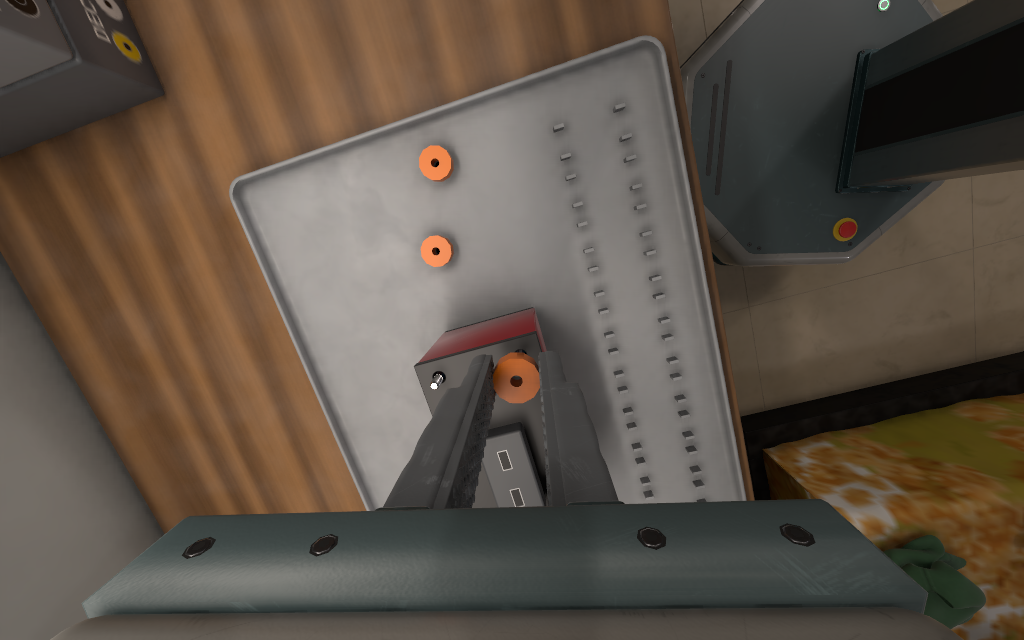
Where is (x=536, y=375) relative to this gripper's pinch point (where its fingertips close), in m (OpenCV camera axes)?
(0.010, -0.001, -0.012)

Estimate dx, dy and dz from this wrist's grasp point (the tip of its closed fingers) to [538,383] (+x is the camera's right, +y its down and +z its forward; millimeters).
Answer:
(11, 4, -11)

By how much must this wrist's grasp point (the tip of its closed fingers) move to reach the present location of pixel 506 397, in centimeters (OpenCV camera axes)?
(-0.6, 1.2, -0.9)

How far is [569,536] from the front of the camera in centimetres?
6.5

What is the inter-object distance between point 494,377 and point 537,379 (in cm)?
2.3

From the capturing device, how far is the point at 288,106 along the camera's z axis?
0.986 ft

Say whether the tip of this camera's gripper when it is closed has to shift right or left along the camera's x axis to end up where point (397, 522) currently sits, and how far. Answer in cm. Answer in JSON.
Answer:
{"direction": "left", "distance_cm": 2.5}

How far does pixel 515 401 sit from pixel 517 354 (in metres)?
0.025

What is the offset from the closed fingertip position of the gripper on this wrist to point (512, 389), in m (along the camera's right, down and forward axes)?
(-0.003, 0.007, -0.010)

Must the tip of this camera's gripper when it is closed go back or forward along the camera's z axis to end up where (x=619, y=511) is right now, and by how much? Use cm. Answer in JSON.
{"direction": "back", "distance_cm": 13.6}

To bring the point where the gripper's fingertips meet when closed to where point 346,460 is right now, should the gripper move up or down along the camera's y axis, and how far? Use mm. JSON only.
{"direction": "down", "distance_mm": 106}

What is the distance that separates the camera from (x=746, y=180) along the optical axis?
75.8 cm

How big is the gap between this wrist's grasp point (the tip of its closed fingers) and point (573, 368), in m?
0.142

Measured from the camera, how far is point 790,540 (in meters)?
0.061

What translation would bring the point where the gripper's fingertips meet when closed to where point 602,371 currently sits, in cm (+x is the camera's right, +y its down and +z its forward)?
(8.0, 1.7, 13.0)

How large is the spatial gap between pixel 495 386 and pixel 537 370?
24 mm

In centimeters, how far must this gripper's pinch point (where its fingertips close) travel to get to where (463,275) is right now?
14.2

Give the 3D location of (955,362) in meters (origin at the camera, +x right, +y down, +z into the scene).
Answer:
(1.306, 0.125, 1.083)

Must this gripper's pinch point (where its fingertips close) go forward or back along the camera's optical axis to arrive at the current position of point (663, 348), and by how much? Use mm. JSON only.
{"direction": "forward", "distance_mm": 122}

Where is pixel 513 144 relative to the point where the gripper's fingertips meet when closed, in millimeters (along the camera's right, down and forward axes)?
(-2, -171, 90)
